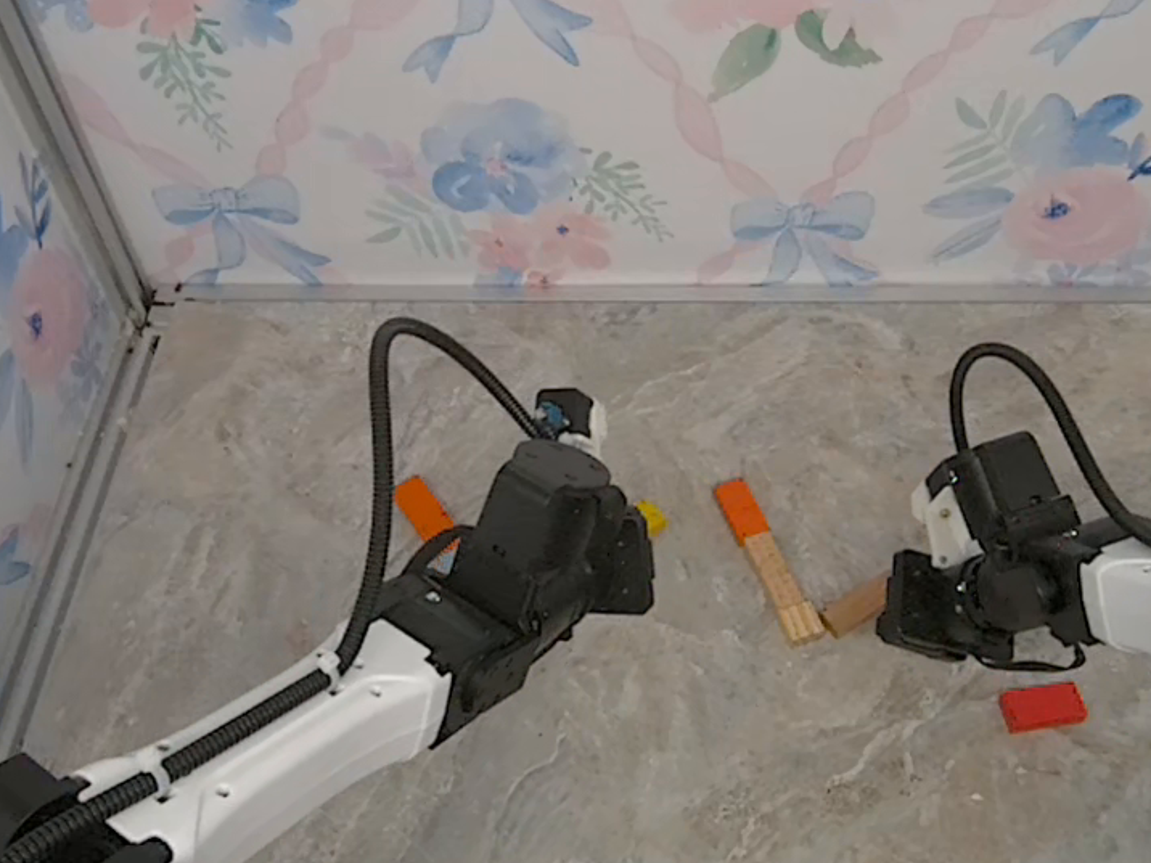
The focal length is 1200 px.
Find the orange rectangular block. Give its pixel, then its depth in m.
(746, 516), 1.059 m
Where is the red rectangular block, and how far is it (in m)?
(1045, 706), 0.949 m
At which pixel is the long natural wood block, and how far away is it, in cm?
(788, 597), 100.3 cm
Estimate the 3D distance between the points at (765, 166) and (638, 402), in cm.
26.1
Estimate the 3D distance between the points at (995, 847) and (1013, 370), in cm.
36.1
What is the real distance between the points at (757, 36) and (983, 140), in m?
0.249
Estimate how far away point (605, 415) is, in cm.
114.3
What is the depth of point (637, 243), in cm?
122.5
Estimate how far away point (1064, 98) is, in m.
1.105
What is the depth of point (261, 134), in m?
1.125
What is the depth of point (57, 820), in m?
0.435
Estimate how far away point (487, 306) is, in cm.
123.1
